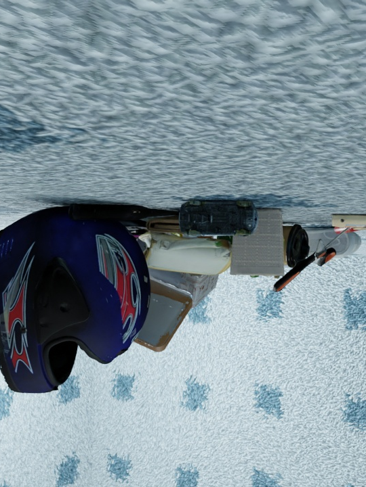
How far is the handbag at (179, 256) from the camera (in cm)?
111.2
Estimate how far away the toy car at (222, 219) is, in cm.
93.3
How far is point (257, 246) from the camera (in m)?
1.01
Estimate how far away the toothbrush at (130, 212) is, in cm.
100.9
